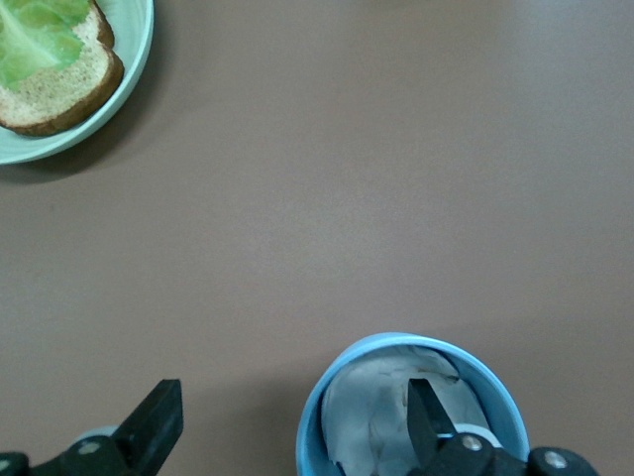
Q1. Roughly how far is the spot at (155, 271) from the spot at (321, 448) in the actual scene?
A1. 0.15 meters

Q2. Give me the direct distance from the spot at (421, 351) to the spot at (616, 44).
A2. 0.24 meters

Q3. Depth check: which is nearer the camera, the spot at (321, 448) or the spot at (590, 42)?
A3. the spot at (321, 448)

